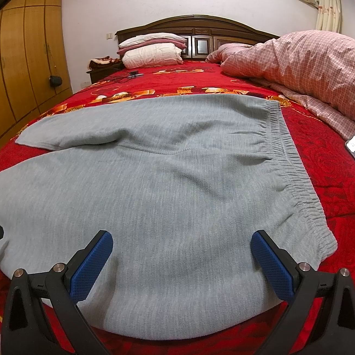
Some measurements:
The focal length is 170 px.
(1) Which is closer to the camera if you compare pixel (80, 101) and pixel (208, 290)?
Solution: Pixel (208, 290).
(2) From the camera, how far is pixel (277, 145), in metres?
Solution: Approx. 0.19 metres.
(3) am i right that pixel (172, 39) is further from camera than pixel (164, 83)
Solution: Yes.
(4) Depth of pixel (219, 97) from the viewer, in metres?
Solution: Approx. 0.28 metres.
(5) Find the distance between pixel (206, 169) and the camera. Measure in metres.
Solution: Approx. 0.16 metres.
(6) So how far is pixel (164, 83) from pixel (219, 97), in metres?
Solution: Approx. 0.30 metres.
